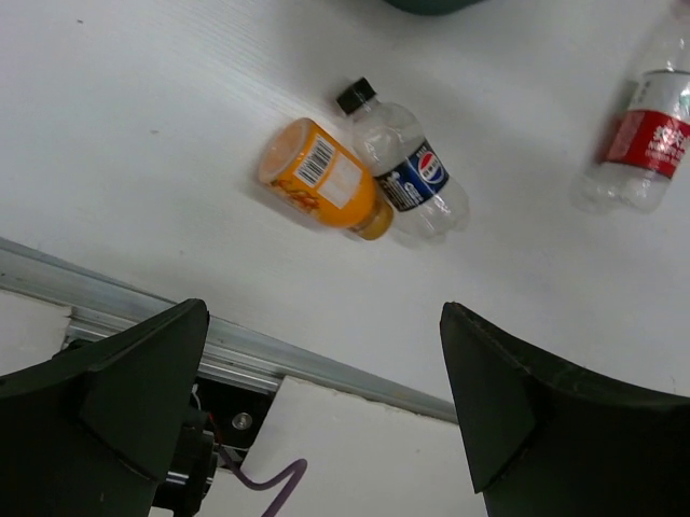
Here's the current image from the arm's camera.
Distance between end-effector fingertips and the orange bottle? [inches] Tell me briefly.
7.3 in in a straight line.

